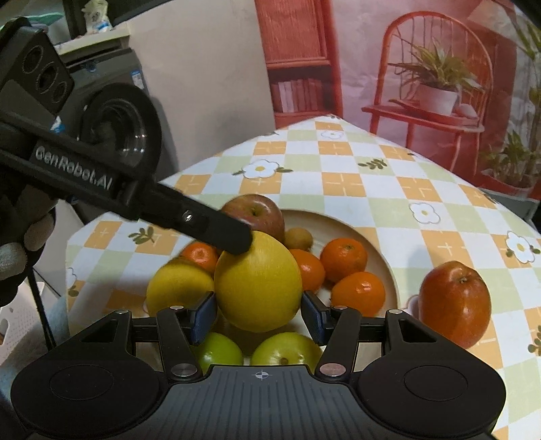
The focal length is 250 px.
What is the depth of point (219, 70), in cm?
90.2
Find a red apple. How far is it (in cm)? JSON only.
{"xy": [256, 210], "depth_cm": 20.8}
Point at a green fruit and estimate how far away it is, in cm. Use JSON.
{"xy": [216, 350], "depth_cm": 12.8}
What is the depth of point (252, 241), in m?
0.131
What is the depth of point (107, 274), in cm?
26.0
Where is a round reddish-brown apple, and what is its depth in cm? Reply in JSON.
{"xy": [455, 306], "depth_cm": 12.6}
